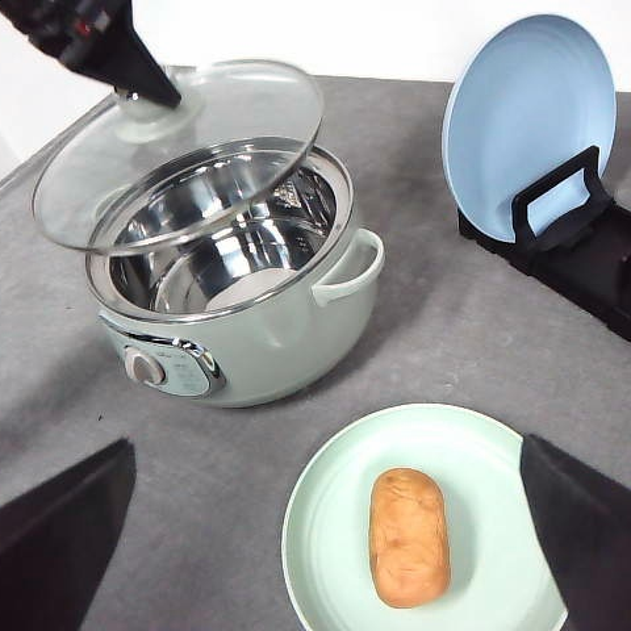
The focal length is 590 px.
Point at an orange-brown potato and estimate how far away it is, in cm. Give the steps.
Location: (409, 535)
Opposite edges: (369, 540), (445, 535)
Size in pixels = sqrt((445 - 369)**2 + (540 - 535)**2) = 76 px
True size ~ 4.9 cm
Depth = focal length * true size / size in pixels = 590 * 4.9 / 76 = 38.0 cm
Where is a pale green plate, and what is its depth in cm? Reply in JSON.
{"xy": [502, 590], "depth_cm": 39.2}
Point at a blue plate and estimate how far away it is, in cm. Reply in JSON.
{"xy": [531, 101], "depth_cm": 56.0}
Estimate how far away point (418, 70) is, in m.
0.85
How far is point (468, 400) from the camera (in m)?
0.50
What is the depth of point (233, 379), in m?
0.47
